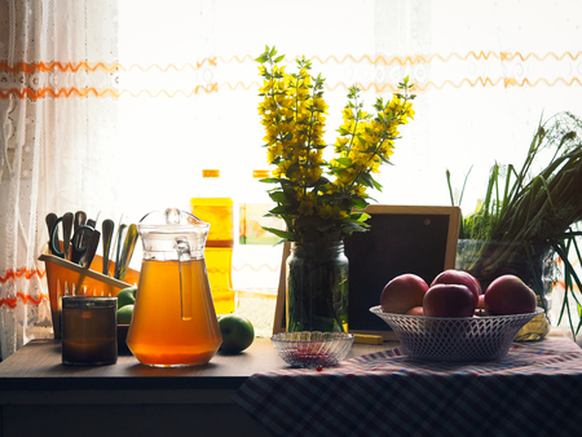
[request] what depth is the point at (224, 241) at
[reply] ~67.3 in
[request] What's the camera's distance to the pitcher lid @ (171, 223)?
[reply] ~54.5 in
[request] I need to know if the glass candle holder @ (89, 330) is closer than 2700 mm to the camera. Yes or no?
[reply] Yes
